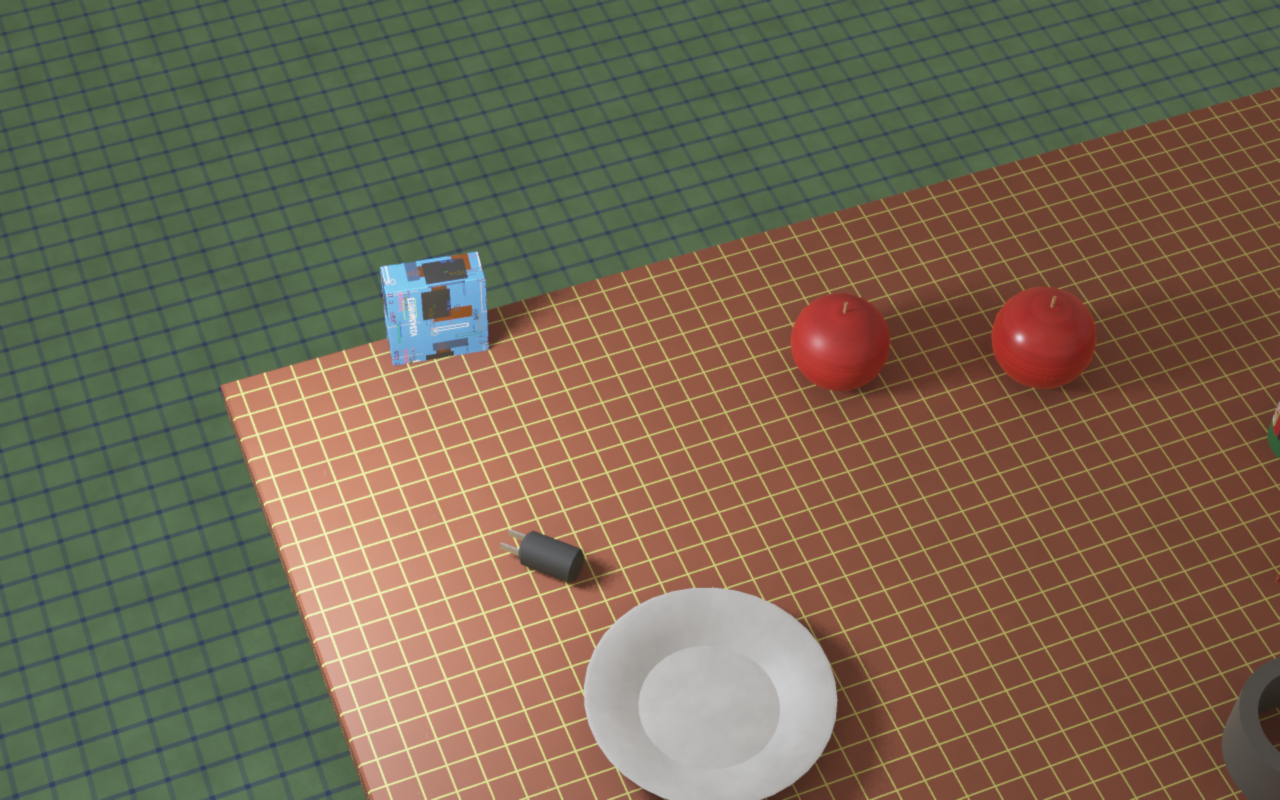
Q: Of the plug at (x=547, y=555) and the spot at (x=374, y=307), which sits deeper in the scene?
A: the spot at (x=374, y=307)
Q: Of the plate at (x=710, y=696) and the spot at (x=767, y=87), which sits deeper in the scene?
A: the spot at (x=767, y=87)
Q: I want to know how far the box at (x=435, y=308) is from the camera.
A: about 5.2 ft
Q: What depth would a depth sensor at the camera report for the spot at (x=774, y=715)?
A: about 4.7 ft
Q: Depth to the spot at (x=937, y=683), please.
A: about 4.8 ft
